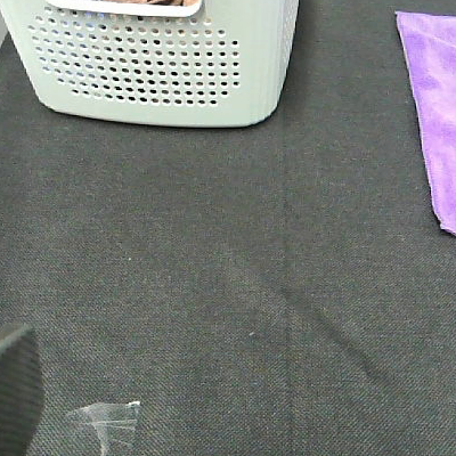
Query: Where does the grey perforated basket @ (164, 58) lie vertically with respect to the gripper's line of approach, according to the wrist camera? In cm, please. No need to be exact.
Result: 3 cm up
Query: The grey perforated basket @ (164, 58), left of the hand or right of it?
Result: left
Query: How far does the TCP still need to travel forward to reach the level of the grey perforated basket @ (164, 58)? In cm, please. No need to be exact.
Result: 37 cm
